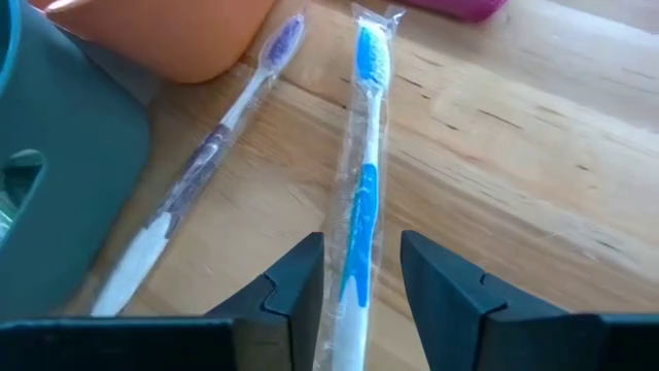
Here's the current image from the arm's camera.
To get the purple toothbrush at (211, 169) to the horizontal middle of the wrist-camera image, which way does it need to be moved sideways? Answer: right
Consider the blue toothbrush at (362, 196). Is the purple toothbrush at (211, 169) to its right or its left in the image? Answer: left
